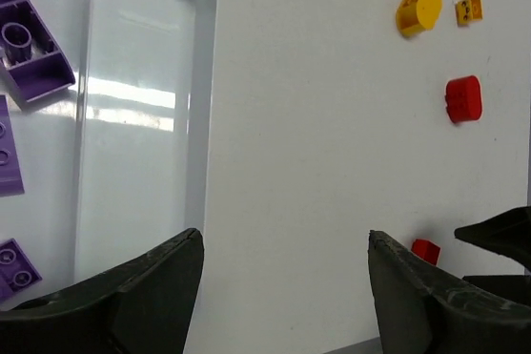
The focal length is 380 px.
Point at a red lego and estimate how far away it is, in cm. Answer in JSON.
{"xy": [462, 93], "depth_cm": 51.9}
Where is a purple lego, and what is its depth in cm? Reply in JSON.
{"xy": [17, 273], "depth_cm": 23.2}
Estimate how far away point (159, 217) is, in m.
0.301
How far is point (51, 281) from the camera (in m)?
0.257
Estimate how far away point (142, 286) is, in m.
0.093
